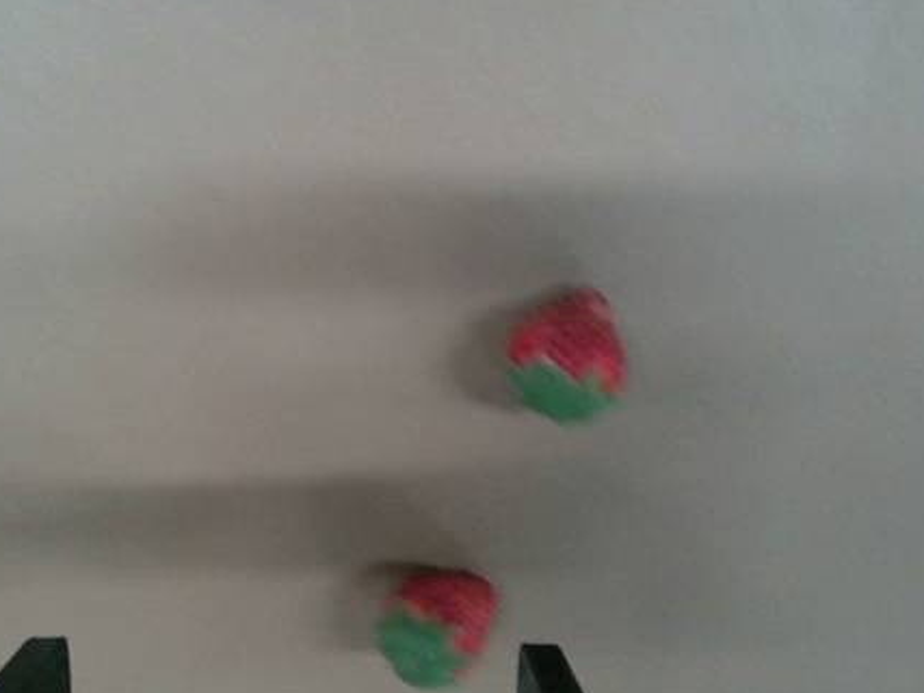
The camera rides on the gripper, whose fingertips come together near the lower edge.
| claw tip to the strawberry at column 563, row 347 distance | 104mm |
